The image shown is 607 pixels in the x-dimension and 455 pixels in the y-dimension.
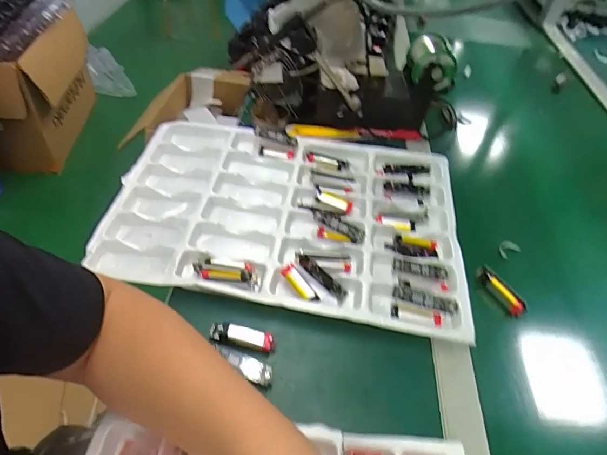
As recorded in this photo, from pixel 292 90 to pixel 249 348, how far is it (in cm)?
51.5

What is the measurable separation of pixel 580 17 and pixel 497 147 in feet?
2.456

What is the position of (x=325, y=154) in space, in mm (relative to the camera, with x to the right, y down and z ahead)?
(34, -115, 643)

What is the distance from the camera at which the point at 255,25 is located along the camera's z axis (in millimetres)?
862

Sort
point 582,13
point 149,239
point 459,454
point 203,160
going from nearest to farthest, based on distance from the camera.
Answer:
1. point 459,454
2. point 149,239
3. point 203,160
4. point 582,13

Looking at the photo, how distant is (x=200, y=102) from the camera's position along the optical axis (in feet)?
5.235

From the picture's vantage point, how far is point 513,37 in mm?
1261

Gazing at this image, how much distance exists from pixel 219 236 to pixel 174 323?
19.7 centimetres

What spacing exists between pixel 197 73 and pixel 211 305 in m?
1.369

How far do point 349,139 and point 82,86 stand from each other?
190.1cm

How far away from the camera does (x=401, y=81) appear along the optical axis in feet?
2.250

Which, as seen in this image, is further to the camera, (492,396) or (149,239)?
(492,396)

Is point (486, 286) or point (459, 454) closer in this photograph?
point (459, 454)

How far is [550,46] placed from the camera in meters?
1.272

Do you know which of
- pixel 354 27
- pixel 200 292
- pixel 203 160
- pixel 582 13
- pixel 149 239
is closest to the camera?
pixel 200 292

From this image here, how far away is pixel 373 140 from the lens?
69.6cm

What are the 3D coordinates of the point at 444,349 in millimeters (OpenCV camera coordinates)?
(149, 130, 437)

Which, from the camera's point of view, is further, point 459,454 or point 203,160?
point 203,160

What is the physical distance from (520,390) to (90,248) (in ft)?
4.537

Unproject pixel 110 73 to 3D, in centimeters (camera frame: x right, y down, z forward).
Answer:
(-112.2, -89.4, 234.6)

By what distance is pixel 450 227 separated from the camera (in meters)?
0.565

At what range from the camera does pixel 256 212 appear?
1.836 feet

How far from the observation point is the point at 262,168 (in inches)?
24.99
